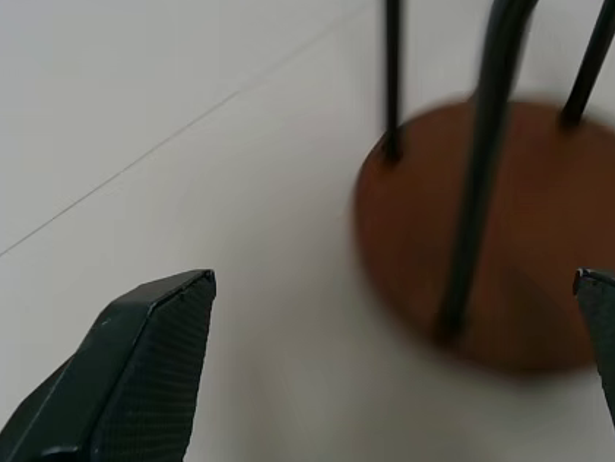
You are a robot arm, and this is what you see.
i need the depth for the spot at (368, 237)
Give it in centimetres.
about 18.7 cm
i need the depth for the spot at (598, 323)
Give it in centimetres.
about 9.4 cm
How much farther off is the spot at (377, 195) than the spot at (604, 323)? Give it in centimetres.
about 10.3 cm
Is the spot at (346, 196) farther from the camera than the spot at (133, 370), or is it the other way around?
the spot at (346, 196)
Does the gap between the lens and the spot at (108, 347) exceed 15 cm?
no
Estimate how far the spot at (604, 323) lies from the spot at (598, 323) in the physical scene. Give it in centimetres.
about 0.2 cm
